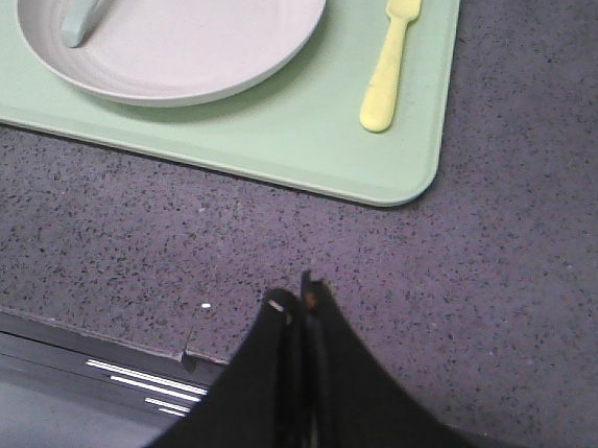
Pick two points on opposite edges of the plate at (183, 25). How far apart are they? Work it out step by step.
Physical size ≈ 20.5 cm
Opposite edges: (19, 27), (315, 27)
Apparent size = 315 − 19 = 296 px
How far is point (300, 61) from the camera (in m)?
0.38
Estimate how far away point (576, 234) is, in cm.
31.0
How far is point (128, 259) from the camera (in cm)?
30.3
